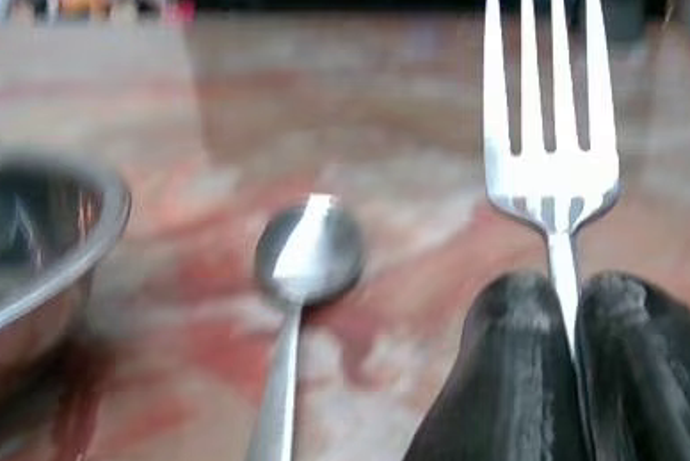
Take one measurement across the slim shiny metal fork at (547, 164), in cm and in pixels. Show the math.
Physical span ≈ 2.3 cm
Opposite edges: (487, 168), (618, 160)
Span in the image = √((618 − 487)² + (168 − 160)²) = 131 px
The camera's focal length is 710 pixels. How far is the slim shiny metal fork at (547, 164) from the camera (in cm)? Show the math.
Distance = focal length × physical span ÷ span in the image = 710 × 2.3 ÷ 131 = 12.5 cm
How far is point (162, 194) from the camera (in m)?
0.377
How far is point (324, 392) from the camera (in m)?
0.217
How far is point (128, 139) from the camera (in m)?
0.480
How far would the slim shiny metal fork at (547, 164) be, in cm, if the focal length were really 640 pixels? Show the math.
Distance = focal length × physical span ÷ span in the image = 640 × 2.3 ÷ 131 = 11.2 cm
